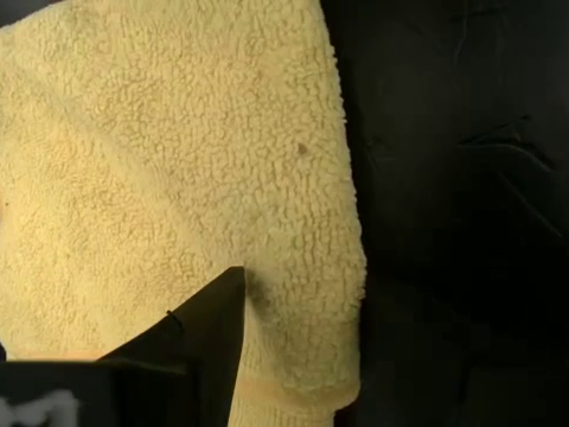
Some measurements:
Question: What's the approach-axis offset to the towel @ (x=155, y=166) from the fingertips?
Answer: The towel @ (x=155, y=166) is 0.015 metres ahead.

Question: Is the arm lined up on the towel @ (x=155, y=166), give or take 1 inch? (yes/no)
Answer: no

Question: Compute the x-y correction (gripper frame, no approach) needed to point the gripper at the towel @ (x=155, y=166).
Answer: It's 0.042 metres left and 0.029 metres up.

